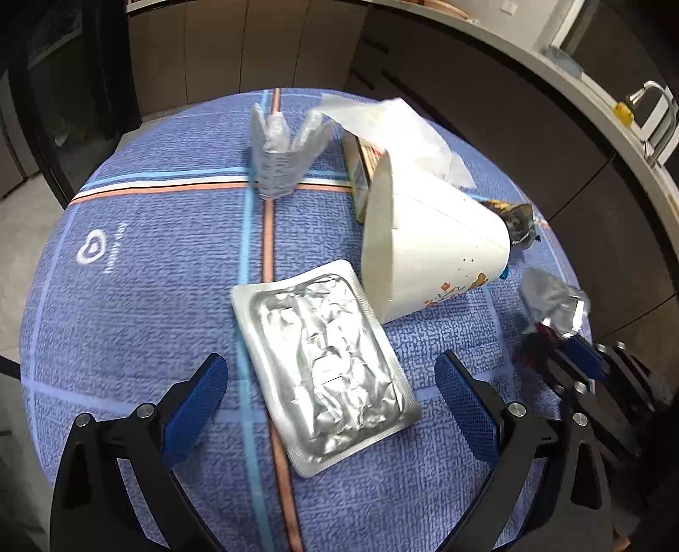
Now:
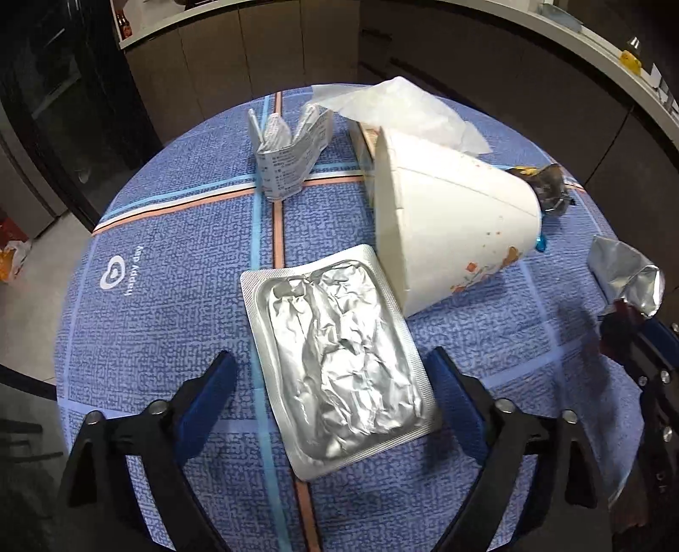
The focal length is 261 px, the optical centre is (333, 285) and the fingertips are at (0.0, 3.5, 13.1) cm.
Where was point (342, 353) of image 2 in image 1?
[330, 358]
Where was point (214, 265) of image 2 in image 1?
[202, 253]
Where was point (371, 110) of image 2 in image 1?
[372, 128]
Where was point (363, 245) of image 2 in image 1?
[345, 259]
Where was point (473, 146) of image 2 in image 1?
[458, 177]
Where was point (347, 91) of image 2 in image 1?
[352, 104]
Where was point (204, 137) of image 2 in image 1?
[199, 121]
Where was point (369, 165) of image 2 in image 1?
[362, 180]
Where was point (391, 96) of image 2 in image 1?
[391, 116]
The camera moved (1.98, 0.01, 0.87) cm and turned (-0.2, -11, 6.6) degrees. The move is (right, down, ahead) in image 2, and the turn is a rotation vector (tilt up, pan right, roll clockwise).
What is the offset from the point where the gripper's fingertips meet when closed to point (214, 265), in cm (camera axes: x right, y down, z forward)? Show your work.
Match in image 1: (202, 253)
Lens distortion: too large to triangulate
Depth ≈ 14.4 cm
Right of the camera ≈ -7.1 cm
Down from the camera ≈ -1.2 cm
From the fingertips = (right, down, depth) - fingertips = (-7.1, -1.2, 14.4) - (0.0, 3.5, 13.1) = (-7.1, -4.7, 1.3) cm
Would closing now pinch that exact spot? no
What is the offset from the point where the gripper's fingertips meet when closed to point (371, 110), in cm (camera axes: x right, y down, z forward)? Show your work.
Match in image 1: (372, 128)
Lens distortion: too large to triangulate
Depth ≈ 15.2 cm
Right of the camera ≈ 2.7 cm
Down from the camera ≈ -12.3 cm
From the fingertips = (right, down, depth) - fingertips = (2.7, -12.3, 15.2) - (0.0, 3.5, 13.1) = (2.7, -15.8, 2.1) cm
Would closing now pinch that exact spot? no
